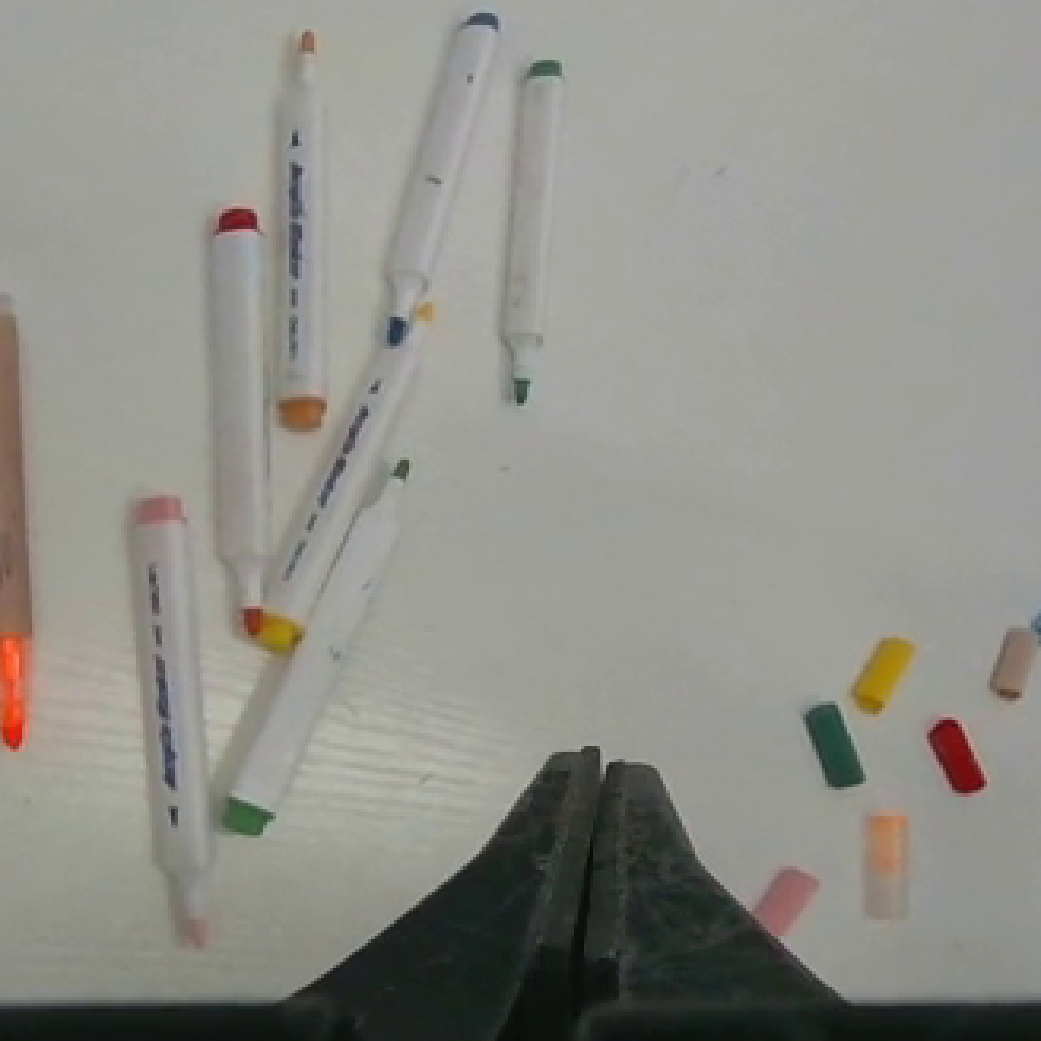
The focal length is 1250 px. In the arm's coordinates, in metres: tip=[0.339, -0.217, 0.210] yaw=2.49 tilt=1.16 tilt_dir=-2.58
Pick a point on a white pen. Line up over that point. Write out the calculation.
White pen: pixel (430, 195)
Spot straight below the gripper: (125, 812)
Offset right in the image ≈ 0.072 m
Offset up in the image ≈ 0.178 m
Image right, in the arm's axes = (cos(yaw), sin(yaw)) = (cos(2.49), sin(2.49)) = (-0.795, 0.606)
Image up, in the arm's axes = (-sin(yaw), cos(yaw)) = (-0.606, -0.795)
Move = offset right × image right + offset up × image up = 0.072 × (-0.795, 0.606) + 0.178 × (-0.606, -0.795) = (-0.165, -0.098) m
Goal = tip + move = (0.339, -0.217) + (-0.165, -0.098) = (0.174, -0.315) m
Length of the move = √((-0.165)² + (-0.098)²) = 0.192 m
Lined up before moving (within 0.02 m)? 0.192 ≥ 0.02, so no
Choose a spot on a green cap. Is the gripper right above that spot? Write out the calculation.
Green cap: pixel (245, 820)
Spot straight below the gripper: (125, 812)
Offset right in the image ≈ 0.028 m
Offset up in the image ≈ -0.002 m
Image right, in the arm's axes = (cos(yaw), sin(yaw)) = (cos(2.49), sin(2.49)) = (-0.795, 0.606)
Image up, in the arm's axes = (-sin(yaw), cos(yaw)) = (-0.606, -0.795)
Move = offset right × image right + offset up × image up = 0.028 × (-0.795, 0.606) + (-0.002) × (-0.606, -0.795) = (-0.021, 0.019) m
Goal = tip + move = (0.339, -0.217) + (-0.021, 0.019) = (0.318, -0.198) m
Length of the move = √((-0.021)² + 0.019²) = 0.028 m
Lined up (within 0.02 m)? 0.028 ≥ 0.02, so no
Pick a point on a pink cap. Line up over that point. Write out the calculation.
Pink cap: pixel (788, 893)
Spot straight below the gripper: (125, 812)
Offset right in the image ≈ 0.222 m
Offset up in the image ≈ -0.028 m
Image right, in the arm's axes = (cos(yaw), sin(yaw)) = (cos(2.49), sin(2.49)) = (-0.795, 0.606)
Image up, in the arm's axes = (-sin(yaw), cos(yaw)) = (-0.606, -0.795)
Move = offset right × image right + offset up × image up = 0.222 × (-0.795, 0.606) + (-0.028) × (-0.606, -0.795) = (-0.160, 0.157) m
Goal = tip + move = (0.339, -0.217) + (-0.160, 0.157) = (0.179, -0.060) m
Length of the move = √((-0.160)² + 0.157²) = 0.224 m
Lined up before moving (within 0.02 m)? 0.224 ≥ 0.02, so no
